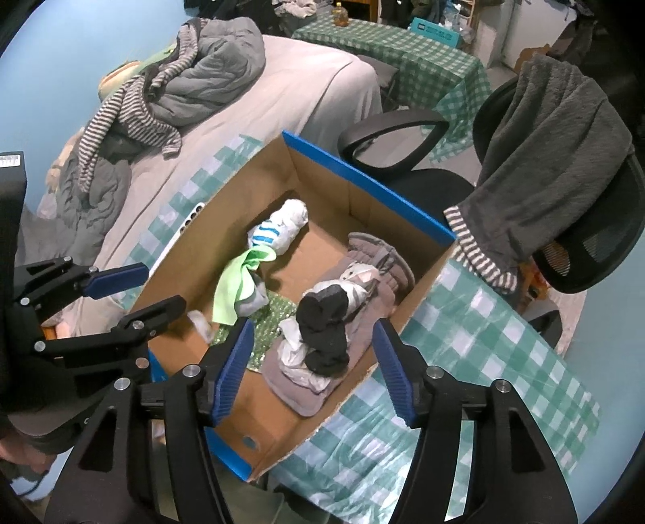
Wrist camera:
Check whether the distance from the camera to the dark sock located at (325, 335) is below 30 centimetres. Yes
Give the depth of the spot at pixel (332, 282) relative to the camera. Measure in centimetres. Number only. 23.6
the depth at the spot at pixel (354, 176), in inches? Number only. 9.5
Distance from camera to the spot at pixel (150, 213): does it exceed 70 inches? No
